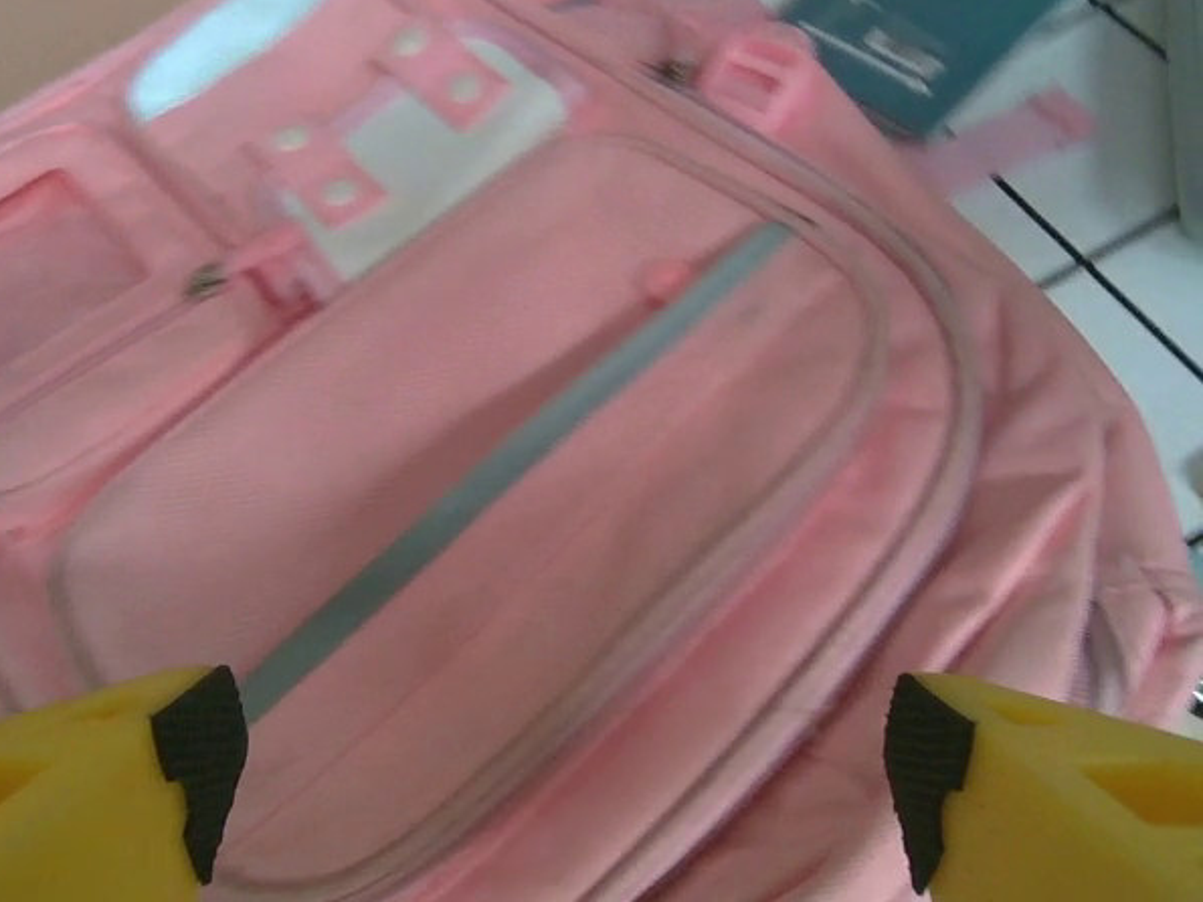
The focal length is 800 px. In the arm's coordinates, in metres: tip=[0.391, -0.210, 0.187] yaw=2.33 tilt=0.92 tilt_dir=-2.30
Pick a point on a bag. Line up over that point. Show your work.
Bag: at (575, 456)
Where the gripper would land: (600, 756)
Gap right in the image ≈ -0.005 m
Gap up in the image ≈ 0.068 m
Image right, in the arm's axes = (cos(yaw), sin(yaw)) = (cos(2.33), sin(2.33)) = (-0.688, 0.725)
Image up, in the arm's axes = (-sin(yaw), cos(yaw)) = (-0.725, -0.688)
Move = gap right × image right + gap up × image up = -0.005 × (-0.688, 0.725) + 0.068 × (-0.725, -0.688) = (-0.046, -0.050) m
Target = tip + move = (0.391, -0.210) + (-0.046, -0.050) = (0.345, -0.260) m
Length of the move = √((-0.046)² + (-0.050)²) = 0.068 m
Lined up already (within 0.02 m)? 0.068 ≥ 0.02, so no
